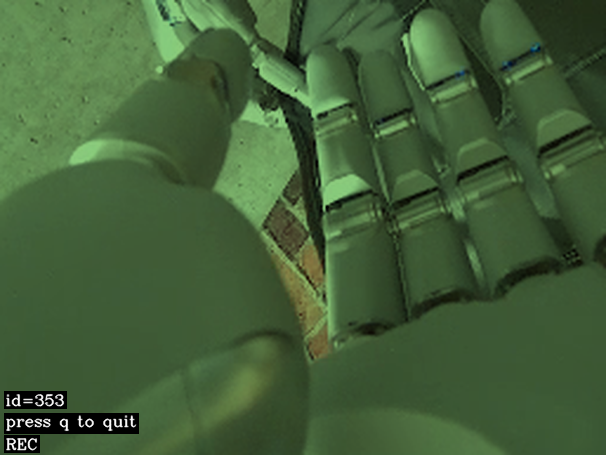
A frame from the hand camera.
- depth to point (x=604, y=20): 23.6 centimetres
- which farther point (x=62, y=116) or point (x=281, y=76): point (x=62, y=116)
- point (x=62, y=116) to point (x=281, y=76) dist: 61.7 centimetres
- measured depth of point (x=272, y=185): 107.1 centimetres
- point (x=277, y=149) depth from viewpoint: 105.2 centimetres
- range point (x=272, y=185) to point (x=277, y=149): 6.7 centimetres
